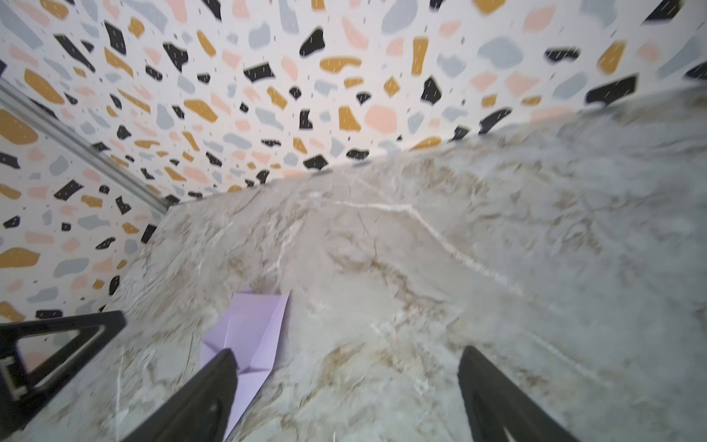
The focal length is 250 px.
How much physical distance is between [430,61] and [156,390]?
629mm

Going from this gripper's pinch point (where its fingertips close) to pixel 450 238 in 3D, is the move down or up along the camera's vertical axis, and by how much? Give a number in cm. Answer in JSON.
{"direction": "up", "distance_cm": 2.5}

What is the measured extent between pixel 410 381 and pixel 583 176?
317 mm

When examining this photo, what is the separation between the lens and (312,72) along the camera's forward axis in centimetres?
41.0

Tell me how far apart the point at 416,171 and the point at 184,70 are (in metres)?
0.44

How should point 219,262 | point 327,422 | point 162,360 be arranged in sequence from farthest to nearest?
point 219,262
point 162,360
point 327,422

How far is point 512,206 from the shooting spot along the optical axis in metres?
0.33

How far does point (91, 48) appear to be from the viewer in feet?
1.41

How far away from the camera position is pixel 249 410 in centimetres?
31.2

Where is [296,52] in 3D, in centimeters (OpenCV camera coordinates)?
(-8.2, -24.6, 39.0)

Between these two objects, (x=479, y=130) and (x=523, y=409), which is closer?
(x=523, y=409)

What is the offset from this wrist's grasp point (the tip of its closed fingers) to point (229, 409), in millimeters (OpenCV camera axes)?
(-41, 13, -6)

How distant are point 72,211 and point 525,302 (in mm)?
905

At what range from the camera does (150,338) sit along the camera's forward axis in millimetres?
451

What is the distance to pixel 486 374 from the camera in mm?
77

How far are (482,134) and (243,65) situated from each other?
422mm

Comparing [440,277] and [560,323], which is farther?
[440,277]

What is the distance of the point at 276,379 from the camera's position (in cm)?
32.0

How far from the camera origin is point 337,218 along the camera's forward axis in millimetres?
437

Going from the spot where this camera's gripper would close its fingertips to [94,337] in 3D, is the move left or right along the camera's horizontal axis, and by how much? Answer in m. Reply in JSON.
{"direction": "left", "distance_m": 0.211}

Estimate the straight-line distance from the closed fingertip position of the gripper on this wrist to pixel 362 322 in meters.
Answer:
0.24

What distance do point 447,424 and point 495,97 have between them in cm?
42.1

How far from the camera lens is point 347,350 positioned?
1.003 ft

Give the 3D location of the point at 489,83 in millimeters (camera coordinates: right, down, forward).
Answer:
(217, -194, 382)

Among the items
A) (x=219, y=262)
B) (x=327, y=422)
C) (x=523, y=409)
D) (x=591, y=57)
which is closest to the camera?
(x=523, y=409)

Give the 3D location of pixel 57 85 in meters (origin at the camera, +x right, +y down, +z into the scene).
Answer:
(-0.578, -0.249, 0.493)

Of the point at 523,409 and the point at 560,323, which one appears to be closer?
the point at 523,409
